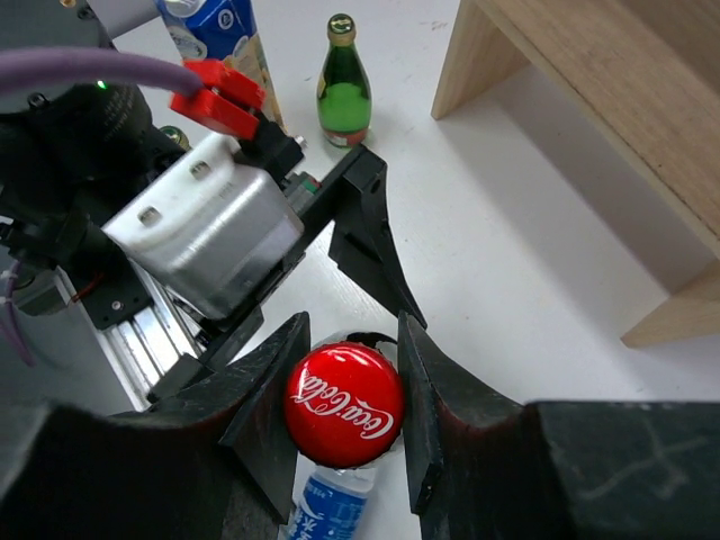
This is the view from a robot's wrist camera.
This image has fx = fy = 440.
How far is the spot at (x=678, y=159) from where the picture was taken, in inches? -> 14.5 in.
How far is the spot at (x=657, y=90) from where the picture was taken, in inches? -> 15.2 in.
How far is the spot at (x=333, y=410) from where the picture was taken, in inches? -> 3.9 in.
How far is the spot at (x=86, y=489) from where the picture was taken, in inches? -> 1.6 in.
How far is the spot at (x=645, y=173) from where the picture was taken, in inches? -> 14.6 in.
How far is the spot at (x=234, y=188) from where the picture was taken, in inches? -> 4.9 in.
